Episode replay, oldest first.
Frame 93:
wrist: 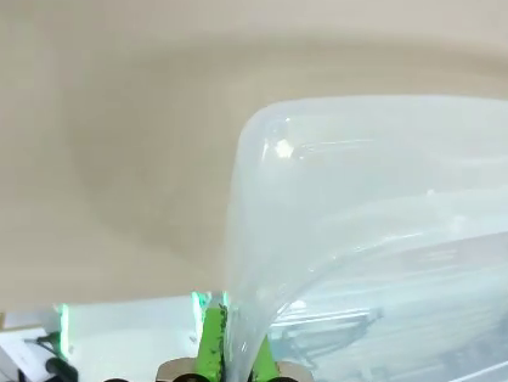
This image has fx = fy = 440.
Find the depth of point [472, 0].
about 0.195 m

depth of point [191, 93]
about 0.201 m

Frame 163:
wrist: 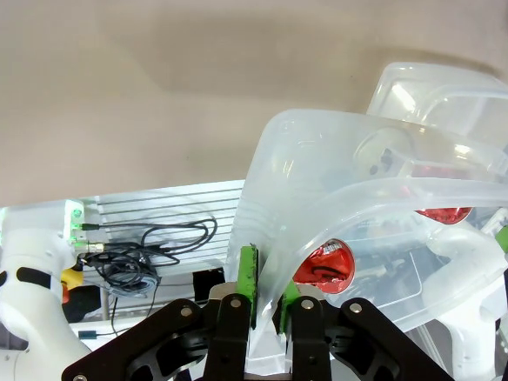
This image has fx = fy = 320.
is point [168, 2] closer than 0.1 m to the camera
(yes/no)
no

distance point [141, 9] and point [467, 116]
about 0.535 m

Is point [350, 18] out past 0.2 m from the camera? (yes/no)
yes

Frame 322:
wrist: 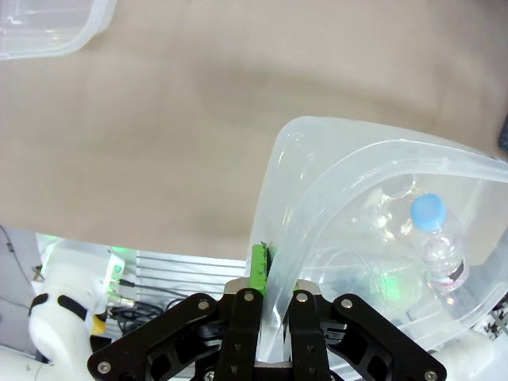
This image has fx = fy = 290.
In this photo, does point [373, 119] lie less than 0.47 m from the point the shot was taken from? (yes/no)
yes

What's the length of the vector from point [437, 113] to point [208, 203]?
about 0.370 m

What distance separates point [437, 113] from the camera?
about 0.369 m

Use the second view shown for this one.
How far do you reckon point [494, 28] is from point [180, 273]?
about 0.867 m

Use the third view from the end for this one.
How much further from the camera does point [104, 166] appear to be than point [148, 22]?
about 0.042 m

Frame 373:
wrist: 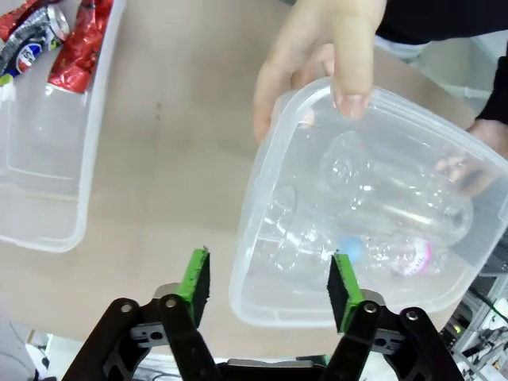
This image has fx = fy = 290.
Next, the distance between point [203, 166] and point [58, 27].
about 0.255 m

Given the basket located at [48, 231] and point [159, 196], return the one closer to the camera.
the basket located at [48, 231]

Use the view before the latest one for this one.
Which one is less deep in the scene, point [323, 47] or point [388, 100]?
point [323, 47]

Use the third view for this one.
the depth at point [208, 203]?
about 0.379 m

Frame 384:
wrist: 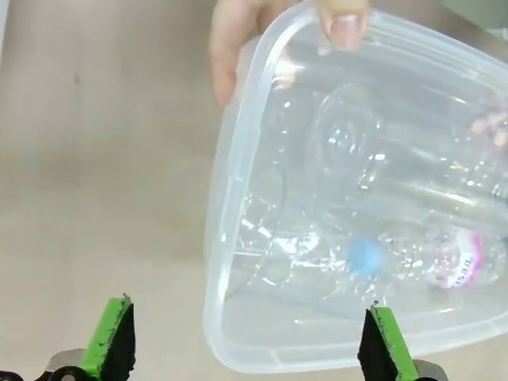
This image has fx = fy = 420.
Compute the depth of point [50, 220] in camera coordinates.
about 0.340 m

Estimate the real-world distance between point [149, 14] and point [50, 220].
about 0.201 m

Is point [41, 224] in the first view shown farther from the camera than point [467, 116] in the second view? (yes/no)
no

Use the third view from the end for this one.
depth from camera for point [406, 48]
about 0.313 m

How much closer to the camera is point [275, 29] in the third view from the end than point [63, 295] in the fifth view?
0.075 m

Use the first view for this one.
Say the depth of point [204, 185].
about 0.238 m

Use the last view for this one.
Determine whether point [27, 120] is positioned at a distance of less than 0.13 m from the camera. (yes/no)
no

